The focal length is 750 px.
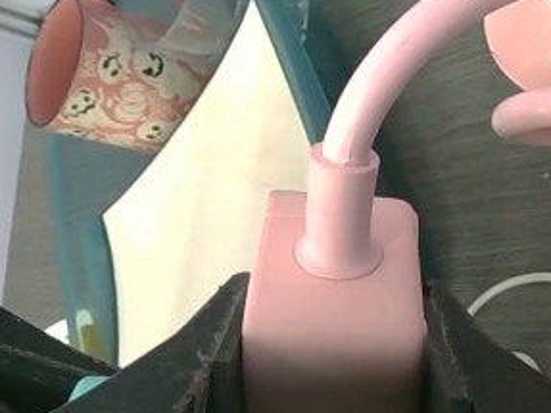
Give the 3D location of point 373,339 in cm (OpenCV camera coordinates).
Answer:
(1.4, 1.9, 10.8)

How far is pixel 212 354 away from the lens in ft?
0.332

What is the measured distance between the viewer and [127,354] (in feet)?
1.516

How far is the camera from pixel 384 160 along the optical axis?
408mm

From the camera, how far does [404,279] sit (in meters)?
0.116

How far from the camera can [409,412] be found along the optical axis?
0.113 meters

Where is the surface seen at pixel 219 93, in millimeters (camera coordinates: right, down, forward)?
(-32, -67, 454)

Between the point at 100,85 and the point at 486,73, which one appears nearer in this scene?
the point at 486,73

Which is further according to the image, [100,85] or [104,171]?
[104,171]

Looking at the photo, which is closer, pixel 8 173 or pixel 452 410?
pixel 452 410

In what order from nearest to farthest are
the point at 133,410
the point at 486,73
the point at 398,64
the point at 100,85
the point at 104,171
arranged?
the point at 133,410 < the point at 398,64 < the point at 486,73 < the point at 100,85 < the point at 104,171

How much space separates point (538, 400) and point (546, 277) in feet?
0.818

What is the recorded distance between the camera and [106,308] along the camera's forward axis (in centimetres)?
50.2

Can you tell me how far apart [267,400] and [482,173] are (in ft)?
0.866

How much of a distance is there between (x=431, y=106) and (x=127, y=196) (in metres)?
0.231

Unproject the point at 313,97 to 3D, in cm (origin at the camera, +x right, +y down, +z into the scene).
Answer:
(1.8, -4.9, 33.4)

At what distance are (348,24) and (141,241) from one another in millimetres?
189

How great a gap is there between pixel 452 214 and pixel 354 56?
0.415ft

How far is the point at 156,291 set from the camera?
45.5cm

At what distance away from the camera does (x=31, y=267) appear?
792mm

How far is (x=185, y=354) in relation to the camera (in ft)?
0.330

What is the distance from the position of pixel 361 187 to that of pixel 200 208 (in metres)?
0.332

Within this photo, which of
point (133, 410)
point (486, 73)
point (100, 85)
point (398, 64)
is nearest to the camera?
point (133, 410)
